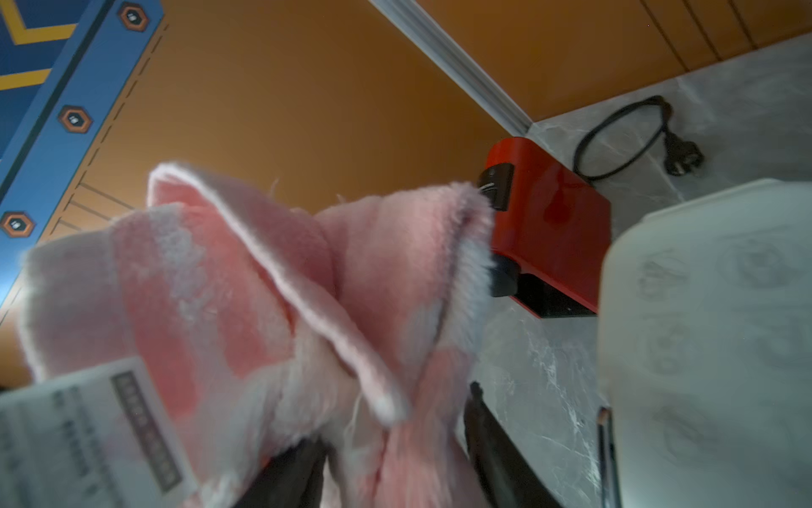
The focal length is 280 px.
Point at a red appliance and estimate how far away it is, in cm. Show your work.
Position in the image: (553, 229)
Endpoints: (542, 149), (548, 317)
Span in pixels = sqrt((548 - 542)^2 + (317 - 149)^2) = 168 px
Actual span: about 24.1 cm
Distance from the camera = focal length * actual span / span in pixels = 280 * 24.1 / 168 = 40.2 cm
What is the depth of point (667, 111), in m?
0.42
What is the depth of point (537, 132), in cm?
69.2
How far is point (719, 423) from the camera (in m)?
0.10
